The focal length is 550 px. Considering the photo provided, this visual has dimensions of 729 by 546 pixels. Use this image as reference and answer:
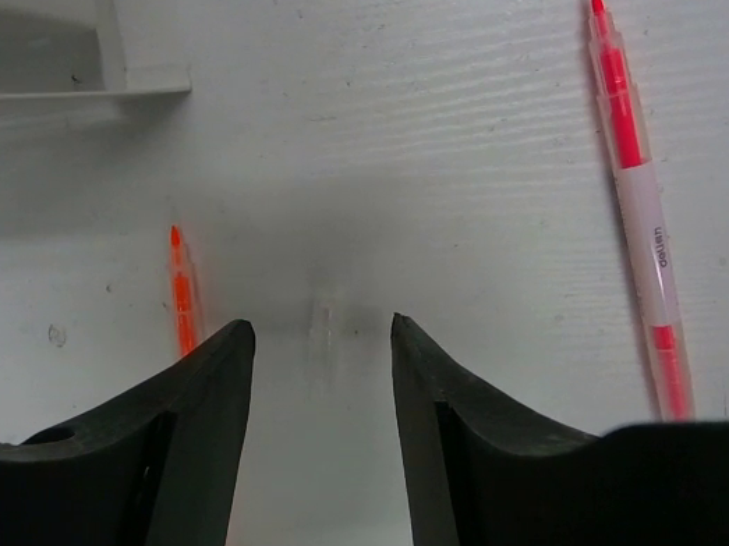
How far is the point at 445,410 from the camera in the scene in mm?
85

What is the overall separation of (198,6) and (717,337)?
17.8 centimetres

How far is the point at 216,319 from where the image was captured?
173mm

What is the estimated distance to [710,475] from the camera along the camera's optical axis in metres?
0.033

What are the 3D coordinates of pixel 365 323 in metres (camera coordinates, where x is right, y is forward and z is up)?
(0.000, 0.173, -0.016)

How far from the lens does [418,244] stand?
0.163 m

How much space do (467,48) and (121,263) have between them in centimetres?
12.0

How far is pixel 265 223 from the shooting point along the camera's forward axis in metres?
0.162

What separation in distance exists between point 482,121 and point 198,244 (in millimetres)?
90

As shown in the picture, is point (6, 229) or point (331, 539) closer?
point (6, 229)

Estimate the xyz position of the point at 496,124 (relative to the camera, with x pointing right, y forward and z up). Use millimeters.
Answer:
(36, 151, 41)

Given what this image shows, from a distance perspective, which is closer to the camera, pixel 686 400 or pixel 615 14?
pixel 615 14

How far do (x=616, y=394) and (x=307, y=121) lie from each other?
0.128 m

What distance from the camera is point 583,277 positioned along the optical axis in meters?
0.165

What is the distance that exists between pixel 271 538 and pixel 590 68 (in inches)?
7.40

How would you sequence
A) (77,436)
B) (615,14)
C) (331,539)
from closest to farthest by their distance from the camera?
(77,436) → (615,14) → (331,539)

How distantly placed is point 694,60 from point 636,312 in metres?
0.072

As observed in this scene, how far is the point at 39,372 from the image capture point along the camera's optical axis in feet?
0.598

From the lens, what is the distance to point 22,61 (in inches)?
5.81

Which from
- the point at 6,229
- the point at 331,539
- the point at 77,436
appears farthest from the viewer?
the point at 331,539

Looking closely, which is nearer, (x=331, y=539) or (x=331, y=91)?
(x=331, y=91)

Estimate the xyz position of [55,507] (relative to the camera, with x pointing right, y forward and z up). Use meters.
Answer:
(-0.029, 0.050, -0.022)

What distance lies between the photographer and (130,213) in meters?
0.162
